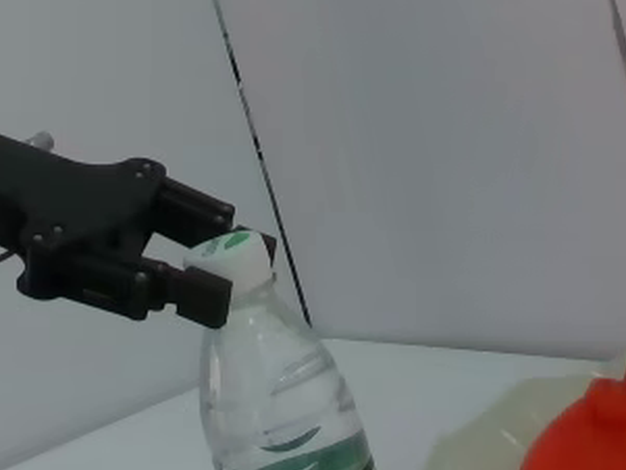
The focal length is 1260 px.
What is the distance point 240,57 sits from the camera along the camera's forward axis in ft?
3.437

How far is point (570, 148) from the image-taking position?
2.647 ft

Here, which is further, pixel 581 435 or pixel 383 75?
pixel 383 75

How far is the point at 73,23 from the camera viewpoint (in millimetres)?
983

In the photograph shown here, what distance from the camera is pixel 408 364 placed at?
94.0 centimetres

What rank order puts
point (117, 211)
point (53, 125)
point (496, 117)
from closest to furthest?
point (117, 211)
point (496, 117)
point (53, 125)

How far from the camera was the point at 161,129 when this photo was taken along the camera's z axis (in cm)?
102.7

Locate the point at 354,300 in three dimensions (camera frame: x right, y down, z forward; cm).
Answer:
(3.4, 5.4, 104.5)

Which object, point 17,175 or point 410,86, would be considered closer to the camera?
point 17,175

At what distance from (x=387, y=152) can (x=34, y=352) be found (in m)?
0.316

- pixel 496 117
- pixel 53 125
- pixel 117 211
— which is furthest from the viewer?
pixel 53 125

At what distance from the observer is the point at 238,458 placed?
1.633ft

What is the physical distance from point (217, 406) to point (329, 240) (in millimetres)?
546

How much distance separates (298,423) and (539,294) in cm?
41.5

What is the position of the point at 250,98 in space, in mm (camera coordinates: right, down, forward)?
(-52, -115, 1058)

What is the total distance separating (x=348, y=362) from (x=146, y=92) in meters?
0.272

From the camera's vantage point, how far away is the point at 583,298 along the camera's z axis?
842mm

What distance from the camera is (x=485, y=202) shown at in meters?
0.883

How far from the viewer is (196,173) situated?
1.044 metres

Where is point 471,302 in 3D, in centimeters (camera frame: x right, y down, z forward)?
(11.4, 4.9, 93.1)

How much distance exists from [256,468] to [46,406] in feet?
1.722

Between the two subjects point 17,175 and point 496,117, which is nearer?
point 17,175

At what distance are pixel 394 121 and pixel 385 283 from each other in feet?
0.471
